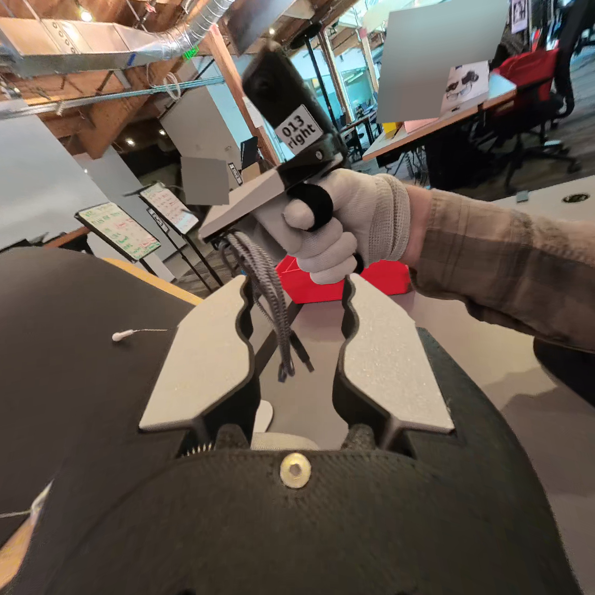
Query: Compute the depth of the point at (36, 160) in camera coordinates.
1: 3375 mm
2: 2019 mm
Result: 1
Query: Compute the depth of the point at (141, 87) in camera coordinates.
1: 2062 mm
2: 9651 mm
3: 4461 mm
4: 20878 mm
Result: 3
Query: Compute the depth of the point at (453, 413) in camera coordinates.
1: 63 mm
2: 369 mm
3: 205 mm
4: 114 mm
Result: 1
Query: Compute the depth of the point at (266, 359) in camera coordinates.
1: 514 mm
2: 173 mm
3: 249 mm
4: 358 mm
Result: 1
